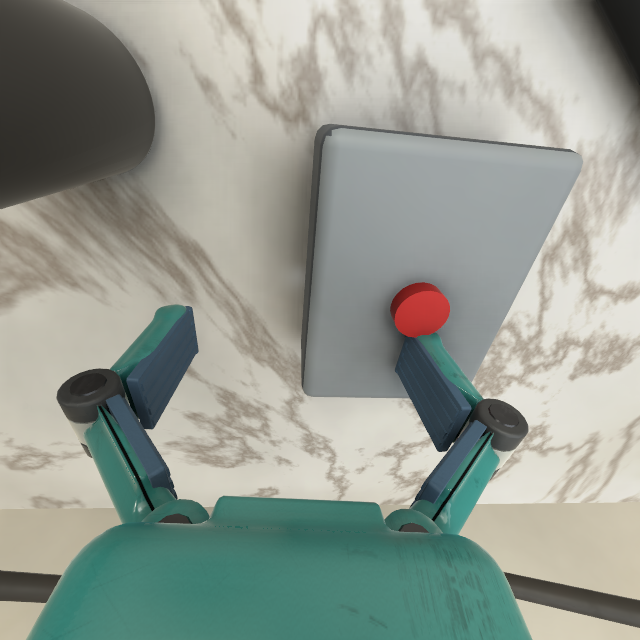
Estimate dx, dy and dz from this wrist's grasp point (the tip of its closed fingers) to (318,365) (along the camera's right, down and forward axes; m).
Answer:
(0.006, 0.013, 0.004)

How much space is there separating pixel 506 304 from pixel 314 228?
8.7cm

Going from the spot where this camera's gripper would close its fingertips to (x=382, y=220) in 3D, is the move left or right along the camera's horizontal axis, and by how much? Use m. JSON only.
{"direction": "right", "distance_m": 0.029}

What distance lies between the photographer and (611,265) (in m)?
0.176

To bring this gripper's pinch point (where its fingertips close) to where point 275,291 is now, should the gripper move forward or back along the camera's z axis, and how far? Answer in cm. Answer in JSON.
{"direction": "forward", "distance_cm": 3.7}

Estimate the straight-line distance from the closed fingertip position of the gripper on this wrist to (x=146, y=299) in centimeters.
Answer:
10.1

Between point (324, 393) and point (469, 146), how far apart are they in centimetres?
11.7

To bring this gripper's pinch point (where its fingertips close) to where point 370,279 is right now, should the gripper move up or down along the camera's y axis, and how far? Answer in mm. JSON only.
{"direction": "up", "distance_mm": 24}

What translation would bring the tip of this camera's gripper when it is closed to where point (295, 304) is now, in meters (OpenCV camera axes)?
(-0.008, -0.017, 0.042)

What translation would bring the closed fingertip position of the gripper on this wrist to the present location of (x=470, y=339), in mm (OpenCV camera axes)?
(76, 1, 0)

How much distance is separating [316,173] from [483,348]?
0.107 meters

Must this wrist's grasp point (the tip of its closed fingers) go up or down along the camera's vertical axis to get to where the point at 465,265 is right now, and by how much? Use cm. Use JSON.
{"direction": "up", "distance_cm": 2.9}

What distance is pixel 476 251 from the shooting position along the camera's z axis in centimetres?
11.2

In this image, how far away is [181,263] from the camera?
16.0cm

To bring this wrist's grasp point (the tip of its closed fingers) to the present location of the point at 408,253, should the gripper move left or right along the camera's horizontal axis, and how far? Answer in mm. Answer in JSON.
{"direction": "right", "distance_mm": 40}

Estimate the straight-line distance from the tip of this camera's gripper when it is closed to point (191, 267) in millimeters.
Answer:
77

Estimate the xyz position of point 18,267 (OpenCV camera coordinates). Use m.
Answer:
(-0.158, -0.028, 0.156)

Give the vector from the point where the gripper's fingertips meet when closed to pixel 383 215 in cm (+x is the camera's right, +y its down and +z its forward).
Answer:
(2.9, -4.4, -3.3)

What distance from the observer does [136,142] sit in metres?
0.112

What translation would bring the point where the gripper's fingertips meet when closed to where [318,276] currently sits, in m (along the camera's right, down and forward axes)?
(0.006, -0.025, -0.021)
